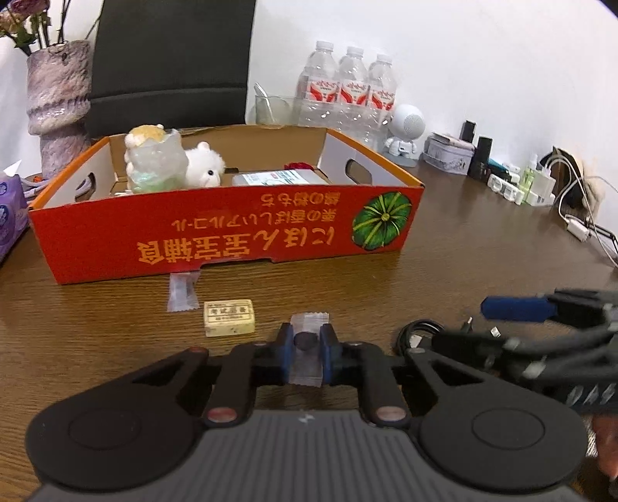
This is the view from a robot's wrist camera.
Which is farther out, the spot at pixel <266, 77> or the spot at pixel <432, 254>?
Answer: the spot at pixel <266, 77>
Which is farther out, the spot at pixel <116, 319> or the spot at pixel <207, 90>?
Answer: the spot at pixel <207, 90>
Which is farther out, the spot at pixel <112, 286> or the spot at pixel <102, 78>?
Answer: the spot at pixel <102, 78>
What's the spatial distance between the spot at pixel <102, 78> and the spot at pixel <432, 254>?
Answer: 51.6 cm
